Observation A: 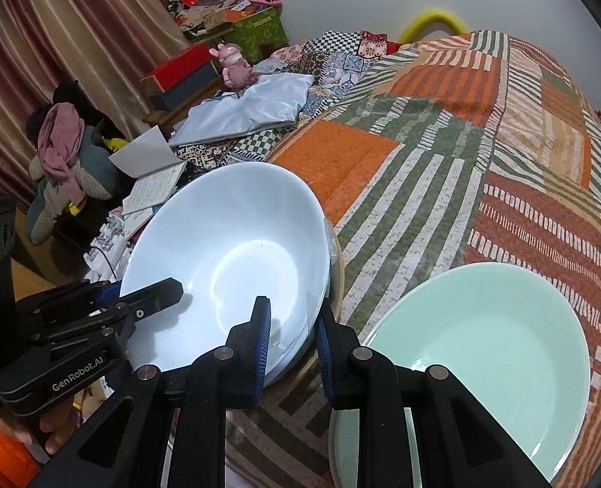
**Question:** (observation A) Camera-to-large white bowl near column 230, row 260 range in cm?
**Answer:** 17.6 cm.

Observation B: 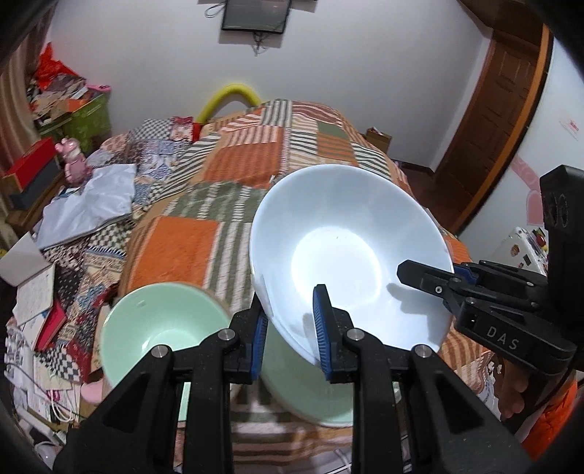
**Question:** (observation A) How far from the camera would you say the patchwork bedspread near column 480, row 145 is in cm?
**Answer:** 22.6 cm.

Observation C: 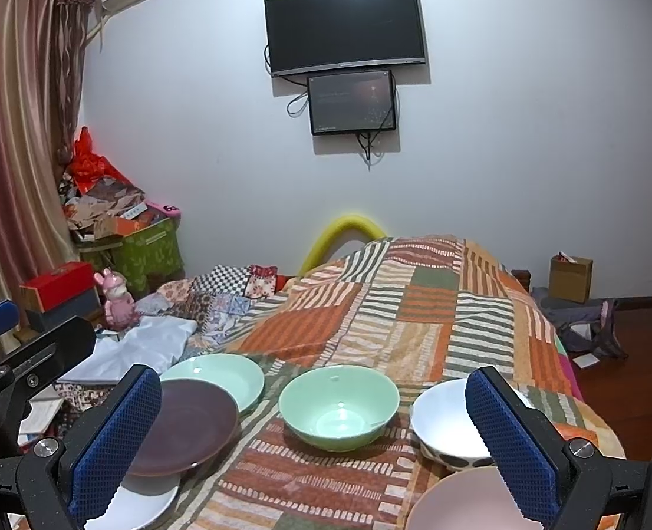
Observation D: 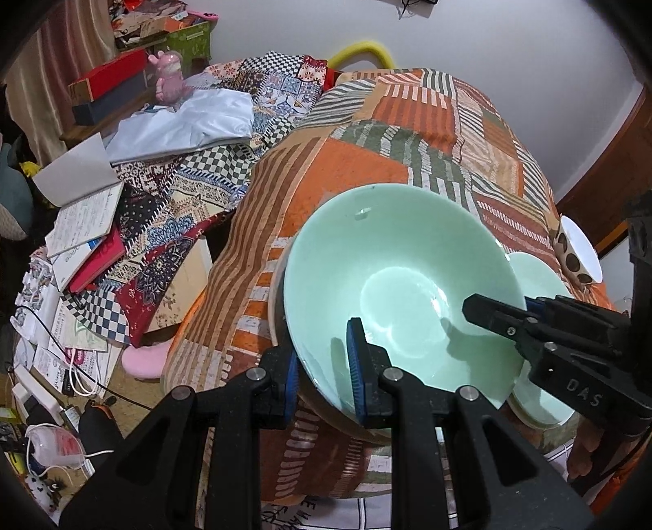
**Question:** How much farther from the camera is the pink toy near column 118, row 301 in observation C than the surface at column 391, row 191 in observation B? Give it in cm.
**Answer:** 95.6 cm.

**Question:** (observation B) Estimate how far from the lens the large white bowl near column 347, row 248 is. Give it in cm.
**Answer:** 17.1 cm.

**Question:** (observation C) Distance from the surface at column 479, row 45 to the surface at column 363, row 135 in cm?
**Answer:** 74.1 cm.

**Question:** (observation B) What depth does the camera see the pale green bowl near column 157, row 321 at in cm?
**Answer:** 20.6 cm.

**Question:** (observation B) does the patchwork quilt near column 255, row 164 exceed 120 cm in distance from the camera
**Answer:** No.

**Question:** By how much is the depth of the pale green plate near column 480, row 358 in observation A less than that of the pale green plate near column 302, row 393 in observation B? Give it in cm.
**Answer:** 6.3 cm.

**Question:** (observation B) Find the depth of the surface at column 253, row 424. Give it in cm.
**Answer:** 16.1 cm.

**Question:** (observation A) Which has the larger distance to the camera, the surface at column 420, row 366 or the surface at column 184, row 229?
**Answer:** The surface at column 184, row 229.

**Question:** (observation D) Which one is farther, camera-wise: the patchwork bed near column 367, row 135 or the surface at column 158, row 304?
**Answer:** The patchwork bed near column 367, row 135.

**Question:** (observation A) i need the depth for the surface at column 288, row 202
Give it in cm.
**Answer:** 14.5 cm.

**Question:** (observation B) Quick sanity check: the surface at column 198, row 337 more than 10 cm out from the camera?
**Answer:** Yes.

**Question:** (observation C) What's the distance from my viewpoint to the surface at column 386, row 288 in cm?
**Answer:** 79.2 cm.

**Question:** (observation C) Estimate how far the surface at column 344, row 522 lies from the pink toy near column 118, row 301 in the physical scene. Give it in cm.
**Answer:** 112.1 cm.

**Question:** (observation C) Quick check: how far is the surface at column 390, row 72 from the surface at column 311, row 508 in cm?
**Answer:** 163.5 cm.

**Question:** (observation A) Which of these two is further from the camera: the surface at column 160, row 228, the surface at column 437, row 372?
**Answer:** The surface at column 160, row 228.

